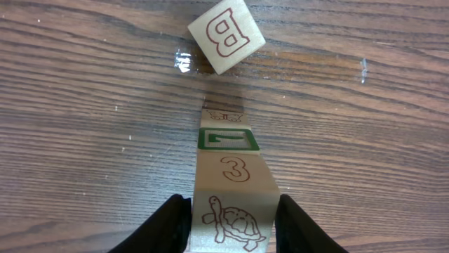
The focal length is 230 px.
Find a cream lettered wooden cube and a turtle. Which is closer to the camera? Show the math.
Cream lettered wooden cube: at (225, 31), depth ≈ 11.4 cm
Turtle: at (236, 223), depth ≈ 8.1 cm
Compare the depths: 8.1 < 11.4
Closer: turtle
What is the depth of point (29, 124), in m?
0.15
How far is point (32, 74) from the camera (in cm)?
14.3
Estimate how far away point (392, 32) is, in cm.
15.1
